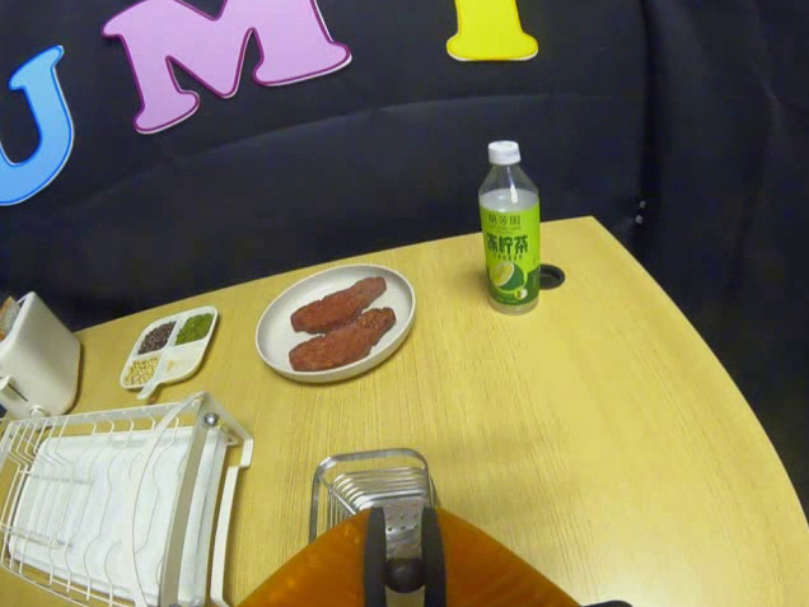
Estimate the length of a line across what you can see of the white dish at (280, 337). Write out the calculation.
True span ≈ 20.5 cm
Opposite edges: (259, 353), (413, 295)
Span in the image = √((413 - 259)² + (353 - 295)²) = 165 px
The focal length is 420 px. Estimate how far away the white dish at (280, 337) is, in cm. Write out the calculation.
Distance = focal length · true span / span in the image = 420 · 20.5 / 165 = 52.2 cm
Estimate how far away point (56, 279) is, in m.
0.61
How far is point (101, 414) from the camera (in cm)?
37.3
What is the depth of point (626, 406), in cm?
34.8
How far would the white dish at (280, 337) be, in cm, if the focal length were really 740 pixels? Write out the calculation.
Distance = focal length · true span / span in the image = 740 · 20.5 / 165 = 91.9 cm
